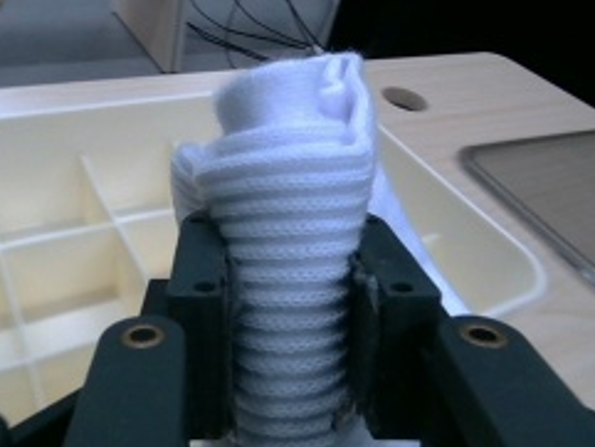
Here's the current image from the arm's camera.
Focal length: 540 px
**The rolled white ribbed cloth at (295, 176) or pixel (11, 381), which one's closer?**
the rolled white ribbed cloth at (295, 176)

**What's the depth of pixel (240, 280) in this frame in centimetres?**
about 9.1 centimetres

**How far from the camera would you say pixel (532, 322) is in centimetres?**
about 36.3 centimetres

**How far is pixel (285, 43) from where the picture was taken in centimetres?**
about 254.8 centimetres

**How far off is pixel (193, 248) from whoever took this picture in centimetres?**
about 8.8 centimetres

